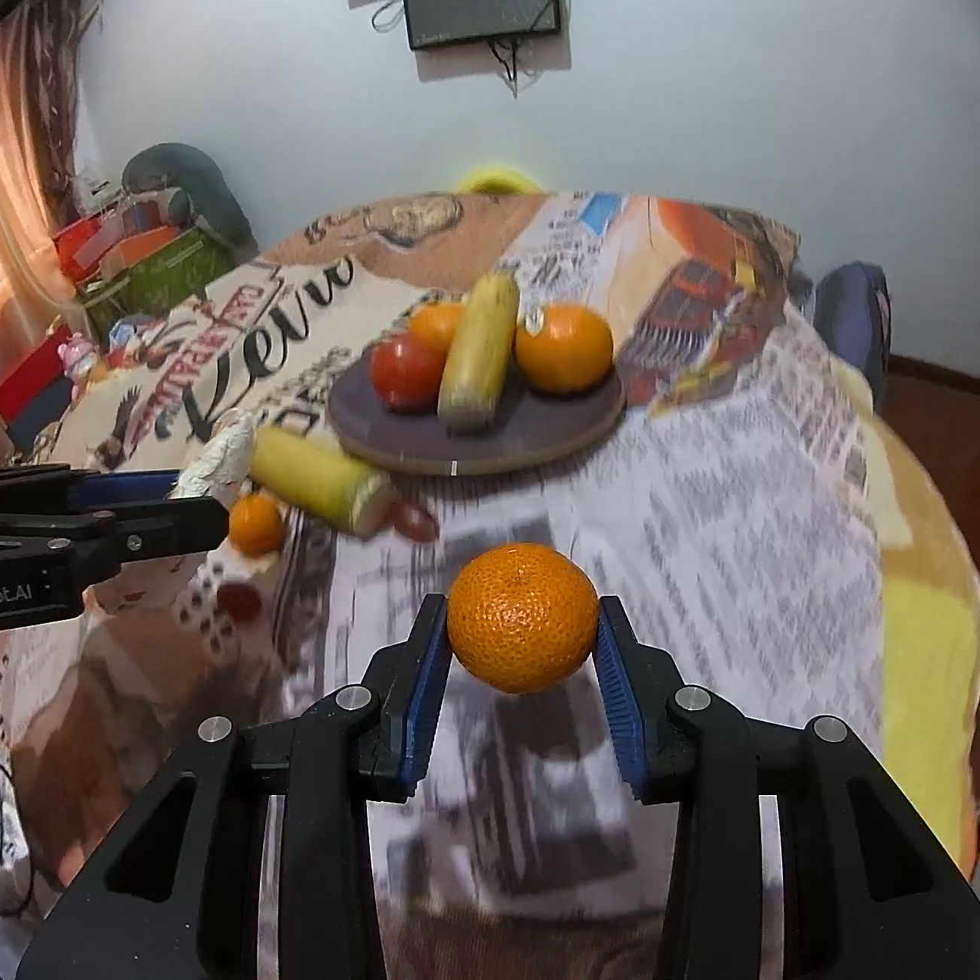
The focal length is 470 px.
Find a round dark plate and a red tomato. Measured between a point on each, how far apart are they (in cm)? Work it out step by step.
Round dark plate: at (533, 427), depth ≈ 28.0 cm
Red tomato: at (407, 369), depth ≈ 27.3 cm
Difference across the image ≈ 8.4 cm
Depth difference = 28.0 − 27.3 = 0.7 cm
Straight-line distance = √(difference across the image² + depth difference²) = √(8.4² + 0.7²) = 8.4 cm
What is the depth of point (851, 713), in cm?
14.7
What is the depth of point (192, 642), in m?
0.19
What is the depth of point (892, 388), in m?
1.20
